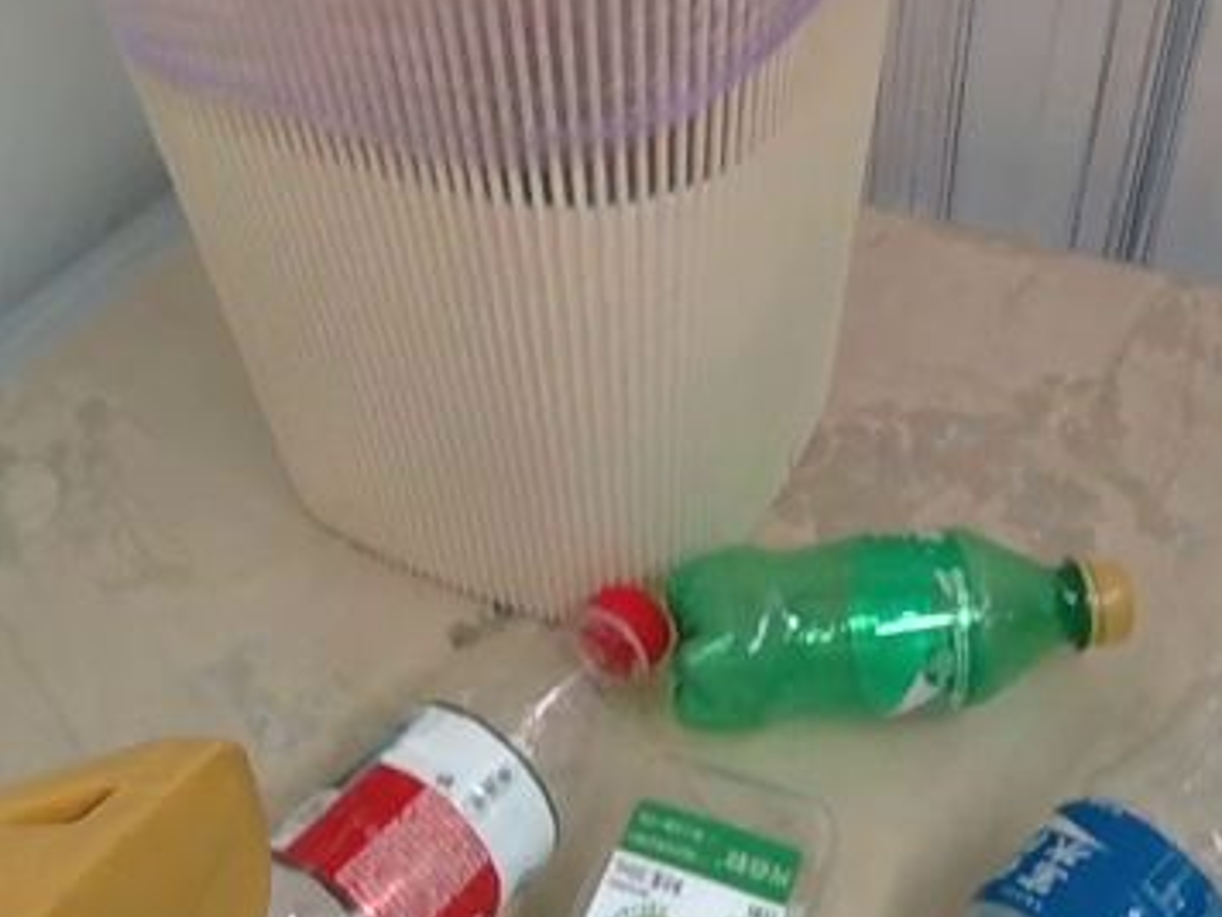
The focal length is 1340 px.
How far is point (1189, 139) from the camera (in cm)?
70.6
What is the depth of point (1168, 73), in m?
0.690
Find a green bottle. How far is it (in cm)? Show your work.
Pixel: (870, 626)
Edge pixels: (682, 644), (1134, 604)
Size in the image = √((1134 - 682)² + (644 - 604)²) = 454 px
Actual size ≈ 15.6 cm
Depth = focal length · actual size / size in the image = 1340 · 15.6 / 454 = 46.0 cm
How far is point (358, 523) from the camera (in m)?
0.515
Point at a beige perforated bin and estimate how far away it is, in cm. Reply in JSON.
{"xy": [509, 115], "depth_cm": 34.7}
